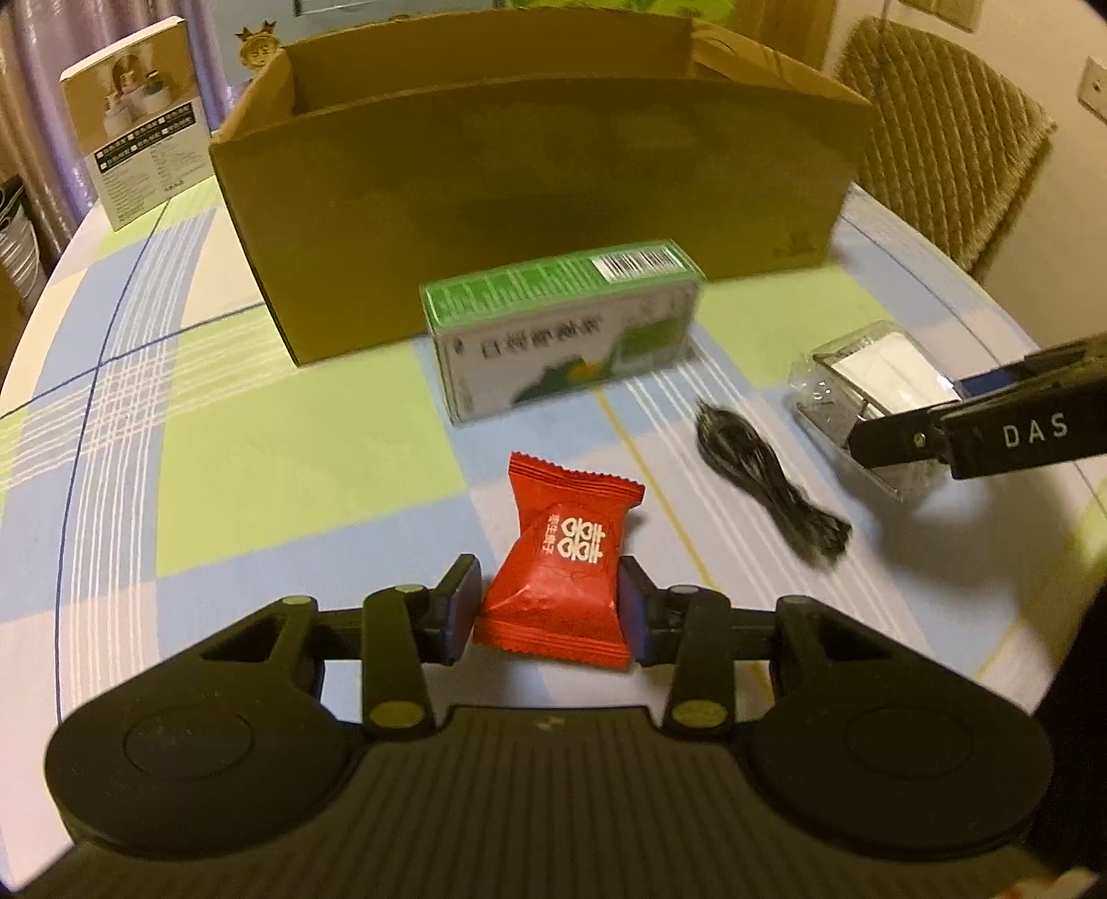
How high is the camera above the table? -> 0.177 m.
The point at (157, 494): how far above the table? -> 0.000 m.
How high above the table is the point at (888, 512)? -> 0.000 m.
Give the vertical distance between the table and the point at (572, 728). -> 0.109 m.
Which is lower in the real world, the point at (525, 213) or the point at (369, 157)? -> The point at (525, 213).
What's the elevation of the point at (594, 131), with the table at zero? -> 0.100 m.
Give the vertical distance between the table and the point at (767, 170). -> 0.077 m.
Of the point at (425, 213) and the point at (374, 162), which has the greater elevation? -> The point at (374, 162).
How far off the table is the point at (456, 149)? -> 0.099 m.
